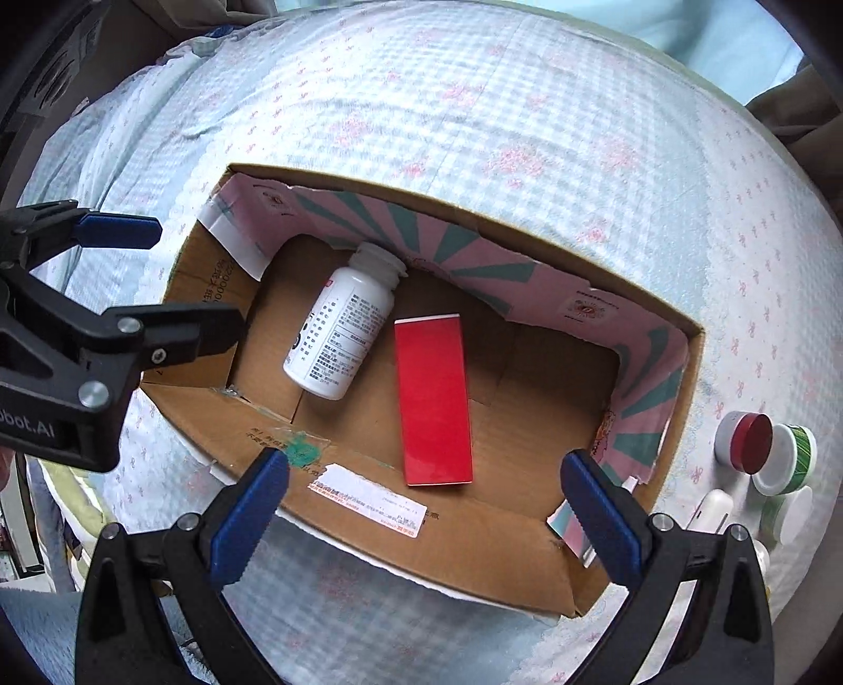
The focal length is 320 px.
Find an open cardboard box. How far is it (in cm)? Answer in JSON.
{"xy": [474, 548], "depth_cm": 15.2}
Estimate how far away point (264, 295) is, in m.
0.245
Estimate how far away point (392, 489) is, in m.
0.183
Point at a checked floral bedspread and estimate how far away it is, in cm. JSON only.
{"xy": [474, 106], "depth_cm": 23.5}
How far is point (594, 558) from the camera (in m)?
0.125
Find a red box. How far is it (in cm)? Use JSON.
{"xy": [435, 401], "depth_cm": 18.6}
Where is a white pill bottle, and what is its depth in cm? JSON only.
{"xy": [345, 332], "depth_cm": 19.5}
